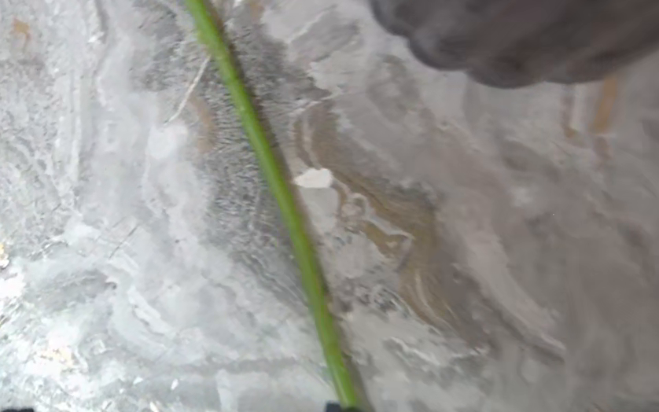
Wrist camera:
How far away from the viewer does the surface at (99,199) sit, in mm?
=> 172 mm.
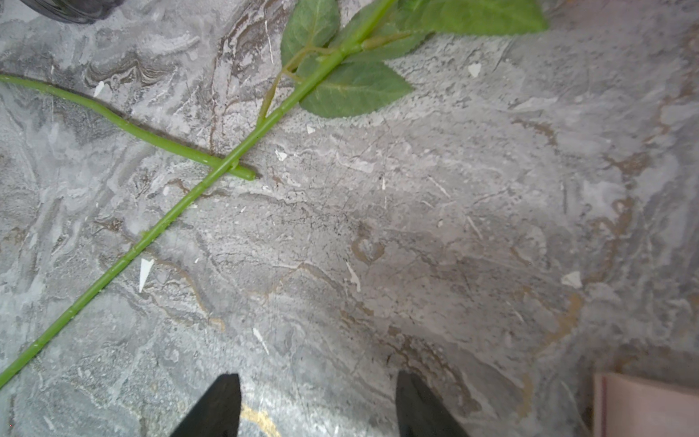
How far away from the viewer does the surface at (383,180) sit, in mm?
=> 142 mm.
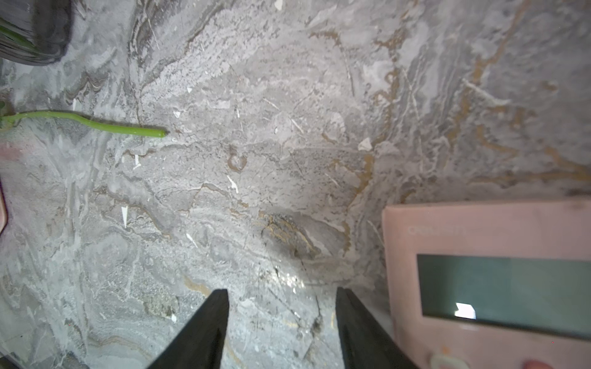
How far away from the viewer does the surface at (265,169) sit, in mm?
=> 125 mm.
